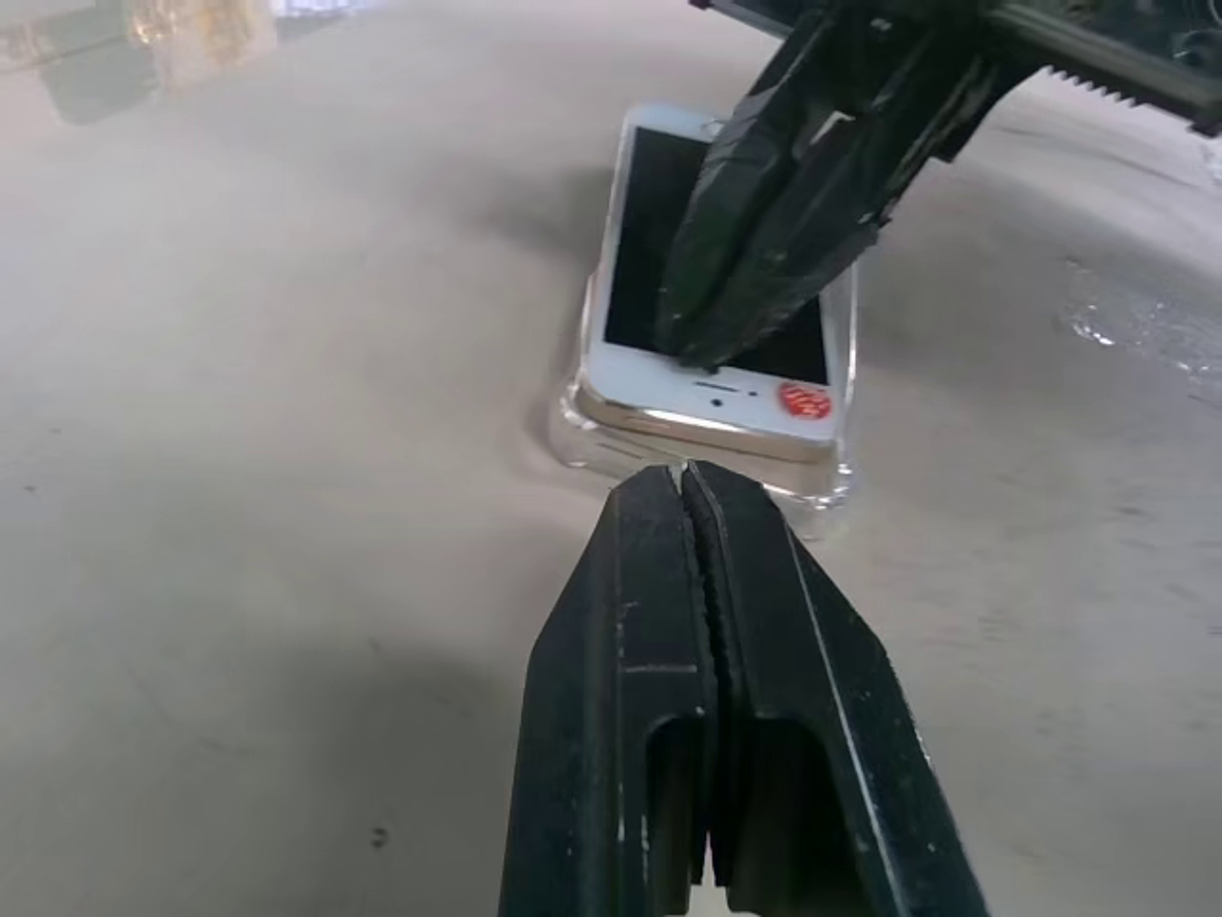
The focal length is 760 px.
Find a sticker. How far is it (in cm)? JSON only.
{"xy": [806, 400], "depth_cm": 15.1}
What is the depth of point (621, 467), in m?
0.15
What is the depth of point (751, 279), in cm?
14.0
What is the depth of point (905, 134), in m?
0.14
